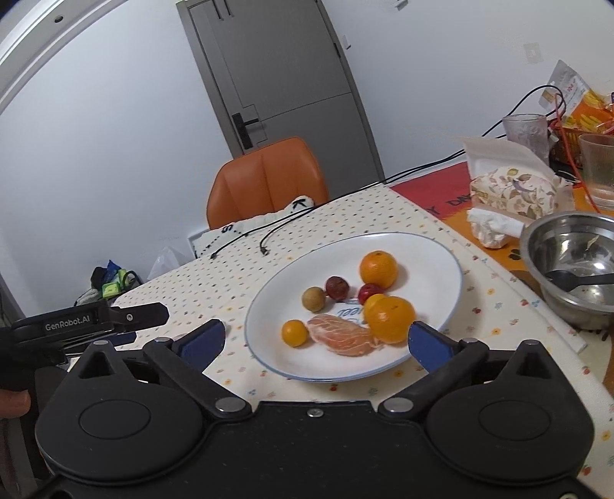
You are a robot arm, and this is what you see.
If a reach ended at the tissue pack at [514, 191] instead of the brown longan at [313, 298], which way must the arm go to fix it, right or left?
Left
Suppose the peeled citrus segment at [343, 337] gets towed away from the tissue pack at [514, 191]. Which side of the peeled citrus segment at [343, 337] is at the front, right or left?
Left
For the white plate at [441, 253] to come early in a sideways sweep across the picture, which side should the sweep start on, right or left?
Right
